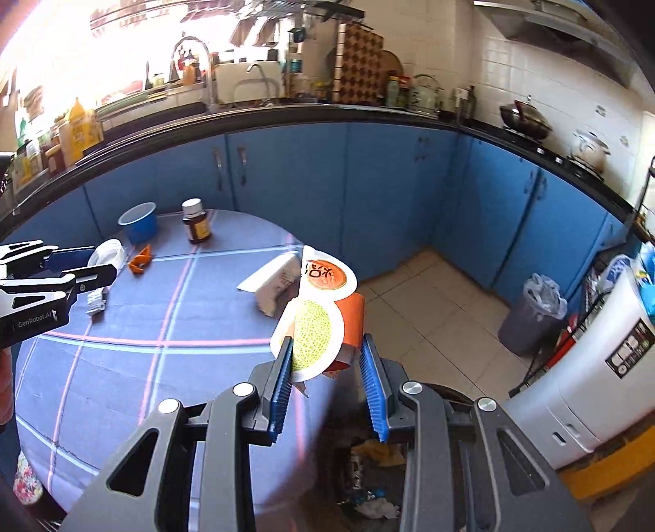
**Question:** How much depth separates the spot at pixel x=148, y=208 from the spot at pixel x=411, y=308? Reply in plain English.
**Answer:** The gap is 27.7 inches.

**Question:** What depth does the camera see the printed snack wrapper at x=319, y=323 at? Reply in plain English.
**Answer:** The printed snack wrapper at x=319, y=323 sits about 4.4 inches away.

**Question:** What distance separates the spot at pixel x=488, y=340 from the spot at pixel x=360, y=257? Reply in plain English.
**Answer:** Looks like 28.4 inches.

